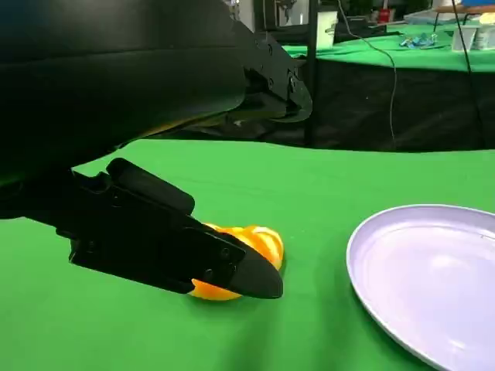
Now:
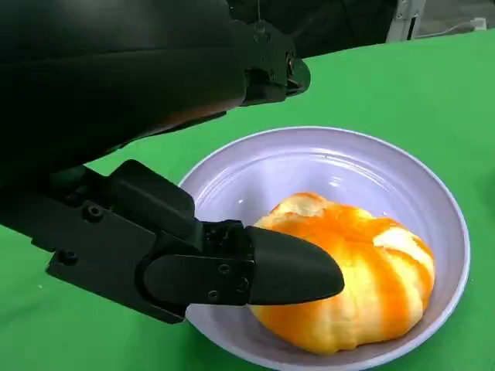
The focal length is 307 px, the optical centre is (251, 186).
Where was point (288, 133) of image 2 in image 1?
[448, 210]
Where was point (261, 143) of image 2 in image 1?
[422, 214]
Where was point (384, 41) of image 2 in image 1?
out of view
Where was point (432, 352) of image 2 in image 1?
out of view
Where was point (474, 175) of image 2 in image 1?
out of view
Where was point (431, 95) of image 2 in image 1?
out of view
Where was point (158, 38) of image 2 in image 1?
on the gripper
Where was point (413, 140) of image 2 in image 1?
out of view
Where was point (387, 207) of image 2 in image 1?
out of view
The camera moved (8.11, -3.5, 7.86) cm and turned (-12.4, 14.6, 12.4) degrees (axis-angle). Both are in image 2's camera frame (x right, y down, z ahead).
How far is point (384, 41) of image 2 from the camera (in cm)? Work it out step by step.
In image 1: out of view, so can't triangulate
Estimated depth ≈ 87.1 cm
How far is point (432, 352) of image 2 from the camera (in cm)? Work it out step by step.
In image 1: out of view, so can't triangulate
Estimated depth ≈ 15.9 cm
